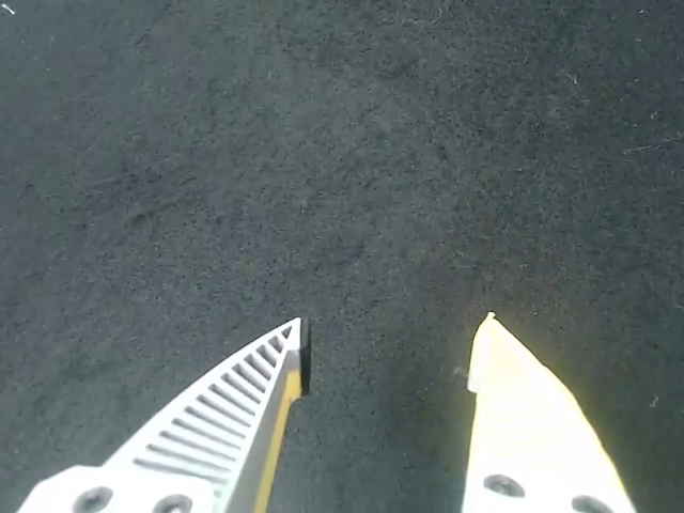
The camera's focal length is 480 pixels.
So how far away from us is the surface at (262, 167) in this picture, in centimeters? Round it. 20
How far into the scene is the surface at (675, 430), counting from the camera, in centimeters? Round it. 16
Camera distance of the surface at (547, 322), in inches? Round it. 7
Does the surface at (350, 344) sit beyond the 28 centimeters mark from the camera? No.
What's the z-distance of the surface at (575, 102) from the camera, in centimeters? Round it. 20
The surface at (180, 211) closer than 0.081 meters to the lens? No.
